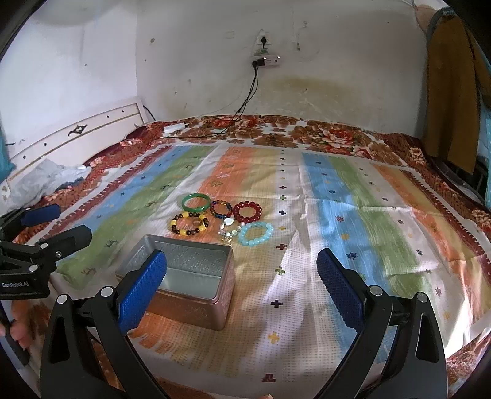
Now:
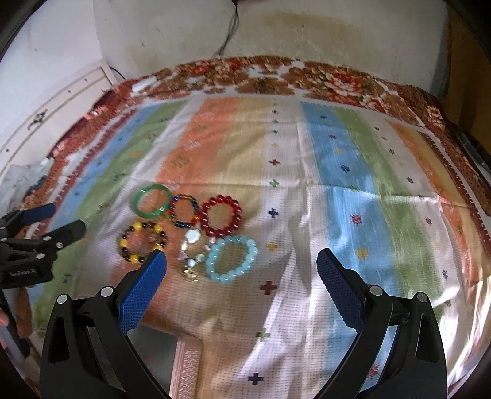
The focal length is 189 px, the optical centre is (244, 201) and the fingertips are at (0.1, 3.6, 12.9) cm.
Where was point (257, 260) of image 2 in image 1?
[273, 234]
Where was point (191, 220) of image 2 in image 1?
[227, 213]
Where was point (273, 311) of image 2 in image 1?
[285, 258]
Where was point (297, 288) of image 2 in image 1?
[300, 247]
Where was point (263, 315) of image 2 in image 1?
[279, 261]
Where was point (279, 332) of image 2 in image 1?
[291, 272]
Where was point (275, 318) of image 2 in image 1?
[287, 262]
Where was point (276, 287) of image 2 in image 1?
[286, 246]
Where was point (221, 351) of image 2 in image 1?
[249, 284]
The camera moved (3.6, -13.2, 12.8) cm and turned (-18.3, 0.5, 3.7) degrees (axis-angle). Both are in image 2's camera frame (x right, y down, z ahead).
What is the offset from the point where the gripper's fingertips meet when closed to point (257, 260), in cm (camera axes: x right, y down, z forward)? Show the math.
Same point in image 1: (273, 234)
Lens distortion: small
With the camera's turn undone = (273, 234) rotated by (18.3, -0.5, -3.7) degrees = (271, 171)
Disparity in y = 171 − 260 = -89 px
Pixels from centre = 171 − 201 = -30 px
Depth = (focal length × move down − pixels from centre × move ahead) ÷ disparity = (189 × (-13.2) − (-30) × 12.8) ÷ (-89) = (-2494.8 − (-384)) ÷ (-89) = -2110.8 ÷ (-89) = 23.7 cm
Right of the camera ≈ 1.7 cm
Down from the camera ≈ 7.7 cm
From the fingertips = (right, down, depth) − fingertips = (1.7, 7.7, 23.7) − (0.1, 3.6, 12.9) = (1.6, 4.1, 10.8) cm
Between the fingers? no
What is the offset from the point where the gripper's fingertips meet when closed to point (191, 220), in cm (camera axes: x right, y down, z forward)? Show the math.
Same point in image 1: (227, 213)
Lens distortion: small
With the camera's turn undone = (227, 213) rotated by (18.3, -0.5, -3.7) degrees = (224, 153)
Disparity in y = 153 − 220 = -67 px
Pixels from centre = 153 − 201 = -48 px
Depth = (focal length × move down − pixels from centre × move ahead) ÷ disparity = (189 × (-13.2) − (-48) × 12.8) ÷ (-67) = (-2494.8 − (-614.4)) ÷ (-67) = -1880.4 ÷ (-67) = 28.1 cm
Right of the camera ≈ -8.1 cm
Down from the camera ≈ 3.0 cm
From the fingertips = (right, down, depth) − fingertips = (-8.1, 3.0, 28.1) − (0.1, 3.6, 12.9) = (-8.2, -0.6, 15.2) cm
Between the fingers? no
